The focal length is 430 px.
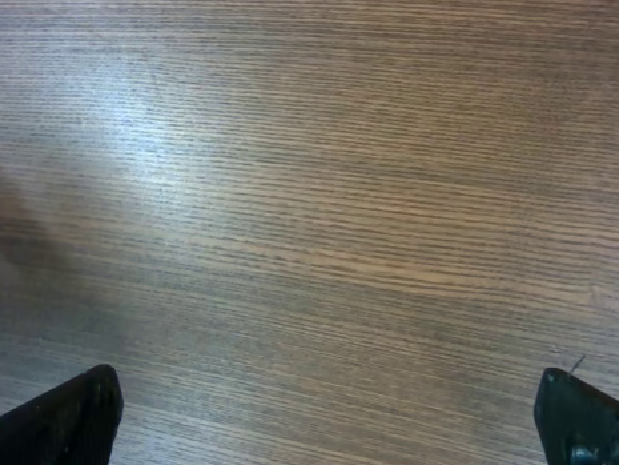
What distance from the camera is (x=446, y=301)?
193 mm

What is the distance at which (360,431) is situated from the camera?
206mm

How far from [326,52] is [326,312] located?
0.122m

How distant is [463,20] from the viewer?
0.185 m

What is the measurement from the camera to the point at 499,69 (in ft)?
0.600

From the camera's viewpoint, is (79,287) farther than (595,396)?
Yes

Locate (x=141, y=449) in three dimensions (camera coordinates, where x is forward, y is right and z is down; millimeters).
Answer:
(232, -89, 115)

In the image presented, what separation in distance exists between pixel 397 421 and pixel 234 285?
0.101m

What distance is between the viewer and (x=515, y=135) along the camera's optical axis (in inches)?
7.21

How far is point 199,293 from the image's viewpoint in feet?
0.721

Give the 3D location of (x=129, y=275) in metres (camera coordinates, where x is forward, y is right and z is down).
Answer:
(0.228, -0.093, 0.022)

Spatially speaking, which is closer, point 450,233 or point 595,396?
point 595,396

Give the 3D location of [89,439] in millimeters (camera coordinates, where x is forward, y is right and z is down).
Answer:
(86, -43, 40)

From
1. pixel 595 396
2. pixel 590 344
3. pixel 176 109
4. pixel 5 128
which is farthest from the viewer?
pixel 5 128

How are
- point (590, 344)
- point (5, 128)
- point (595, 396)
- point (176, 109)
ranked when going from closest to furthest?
point (595, 396)
point (590, 344)
point (176, 109)
point (5, 128)

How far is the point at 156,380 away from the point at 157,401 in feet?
0.037

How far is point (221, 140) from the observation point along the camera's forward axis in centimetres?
21.3

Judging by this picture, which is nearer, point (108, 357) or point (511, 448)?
point (511, 448)

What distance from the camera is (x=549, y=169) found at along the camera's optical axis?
0.593 feet

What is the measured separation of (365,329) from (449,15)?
0.147m

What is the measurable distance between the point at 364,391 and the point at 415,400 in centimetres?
2.4

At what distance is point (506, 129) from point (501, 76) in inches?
0.91

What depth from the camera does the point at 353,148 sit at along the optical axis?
0.199 metres
